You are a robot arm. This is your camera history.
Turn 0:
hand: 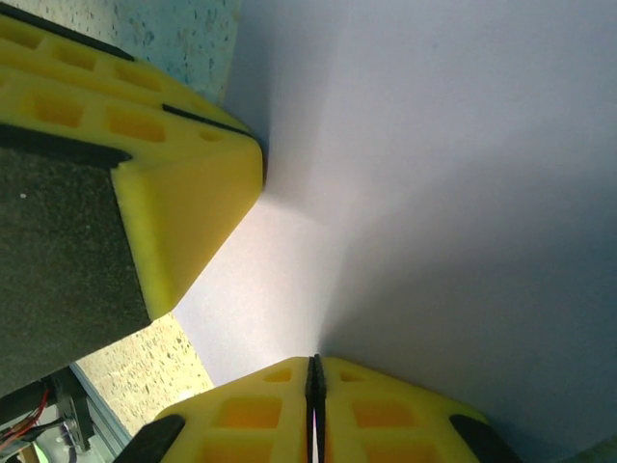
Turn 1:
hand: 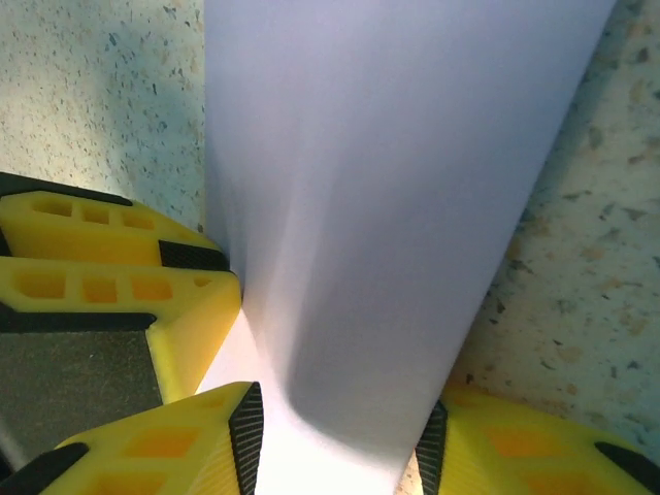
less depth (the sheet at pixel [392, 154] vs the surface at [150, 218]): The sheet at pixel [392, 154].
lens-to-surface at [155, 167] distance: 149 mm.
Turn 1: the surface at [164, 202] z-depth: 152 mm.
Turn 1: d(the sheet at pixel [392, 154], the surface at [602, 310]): 45 mm.
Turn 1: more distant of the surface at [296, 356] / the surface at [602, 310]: The surface at [296, 356].
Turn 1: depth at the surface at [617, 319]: 65 mm.
